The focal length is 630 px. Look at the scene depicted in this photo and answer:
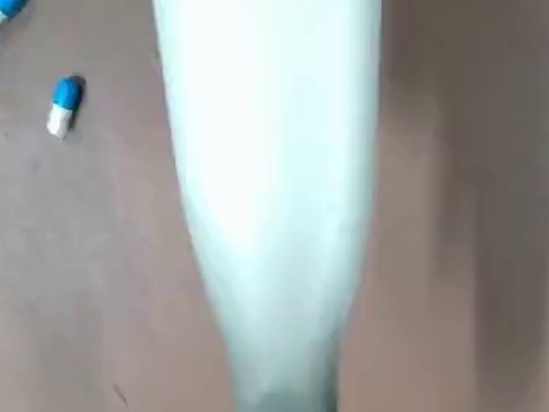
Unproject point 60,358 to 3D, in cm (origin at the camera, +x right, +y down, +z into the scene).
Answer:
(-9.4, 6.8, 27.9)

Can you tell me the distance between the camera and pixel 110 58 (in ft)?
0.78

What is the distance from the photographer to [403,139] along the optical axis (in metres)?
0.23

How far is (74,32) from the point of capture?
9.28 inches

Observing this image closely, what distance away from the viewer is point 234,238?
0.12 metres

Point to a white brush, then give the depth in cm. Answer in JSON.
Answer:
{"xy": [274, 124], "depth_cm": 10.9}

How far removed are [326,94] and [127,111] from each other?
148 millimetres

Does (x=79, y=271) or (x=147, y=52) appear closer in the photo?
(x=147, y=52)

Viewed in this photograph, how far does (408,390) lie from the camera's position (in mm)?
268

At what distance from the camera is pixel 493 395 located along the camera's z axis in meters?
0.26

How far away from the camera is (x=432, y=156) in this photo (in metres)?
0.23

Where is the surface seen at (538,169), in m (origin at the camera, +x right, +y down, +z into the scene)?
(0.101, -0.014, 0.232)

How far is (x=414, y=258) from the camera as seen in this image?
0.815 feet

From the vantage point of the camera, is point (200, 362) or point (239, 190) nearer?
point (239, 190)

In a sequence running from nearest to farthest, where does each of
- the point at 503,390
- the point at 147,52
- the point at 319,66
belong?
the point at 319,66 → the point at 147,52 → the point at 503,390

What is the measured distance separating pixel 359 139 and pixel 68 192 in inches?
6.69

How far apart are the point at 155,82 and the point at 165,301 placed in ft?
0.29

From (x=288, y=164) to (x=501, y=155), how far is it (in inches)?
5.81
